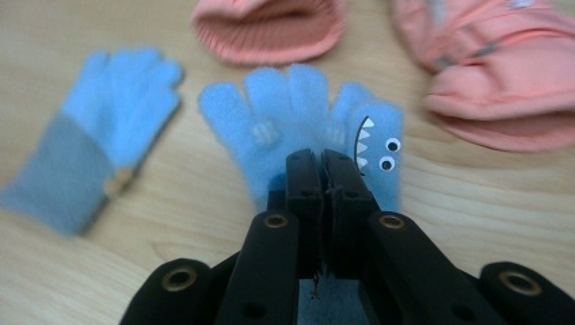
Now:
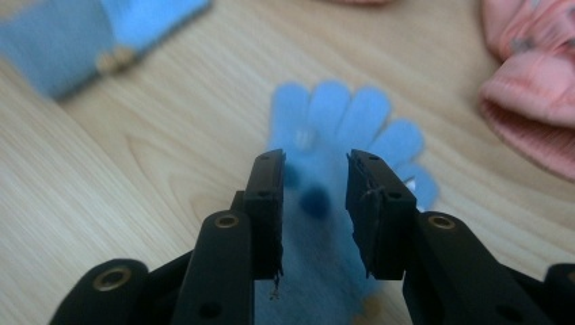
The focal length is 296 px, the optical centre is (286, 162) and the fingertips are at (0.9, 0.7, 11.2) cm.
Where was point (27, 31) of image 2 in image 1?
[38, 187]
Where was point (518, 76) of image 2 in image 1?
[447, 89]
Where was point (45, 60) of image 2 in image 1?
[61, 204]
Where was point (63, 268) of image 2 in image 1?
out of view
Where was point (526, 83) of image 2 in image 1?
[455, 93]
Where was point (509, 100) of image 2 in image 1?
[447, 109]
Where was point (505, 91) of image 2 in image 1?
[441, 102]
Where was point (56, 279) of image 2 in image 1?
out of view
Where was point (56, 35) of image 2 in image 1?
[63, 180]
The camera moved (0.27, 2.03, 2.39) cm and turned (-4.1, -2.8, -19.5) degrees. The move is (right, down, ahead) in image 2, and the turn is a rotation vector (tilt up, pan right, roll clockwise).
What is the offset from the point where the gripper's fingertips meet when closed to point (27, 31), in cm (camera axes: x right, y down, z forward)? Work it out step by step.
In image 1: (38, 187)
Lens distortion: small
Without the rotation = (38, 187) rotated by (4.1, 2.8, 19.5) degrees = (69, 87)
Disparity in y = 87 - 31 = 56 px
Pixels from centre = 87 - 162 = -75 px
Depth = (focal length * move down - pixels from centre * move ahead) / disparity = (296 * 2.03 - (-75) * 2.39) / 56 = (600.88 - (-179.25)) / 56 = 780.13 / 56 = 13.9 cm
Right of the camera = (x - centre x) * depth / focal length = (27 - 286) * 13.9 / 296 = -12.2 cm
Down from the camera = (y - centre y) * depth / focal length = (31 - 162) * 13.9 / 296 = -6.2 cm
From the fingertips = (right, down, depth) - fingertips = (-12.2, -6.2, 13.9) - (0.9, 0.7, 11.2) = (-13.1, -6.9, 2.7) cm
Between the fingers? no
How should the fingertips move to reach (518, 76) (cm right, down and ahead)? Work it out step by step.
In image 1: (447, 89)
Lens distortion: small
Without the rotation = (447, 89) rotated by (4.1, 2.8, 19.5) degrees = (488, 128)
Disparity in y = 128 - 76 = 52 px
Pixels from centre = 128 - 162 = -34 px
Depth = (focal length * move down - pixels from centre * move ahead) / disparity = (296 * 2.03 - (-34) * 2.39) / 52 = (600.88 - (-81.26)) / 52 = 682.14 / 52 = 13.1 cm
Right of the camera = (x - centre x) * depth / focal length = (518 - 286) * 13.1 / 296 = 10.3 cm
Down from the camera = (y - centre y) * depth / focal length = (76 - 162) * 13.1 / 296 = -3.8 cm
From the fingertips = (right, down, depth) - fingertips = (10.3, -3.8, 13.1) - (0.9, 0.7, 11.2) = (9.4, -4.5, 1.9) cm
Between the fingers? no
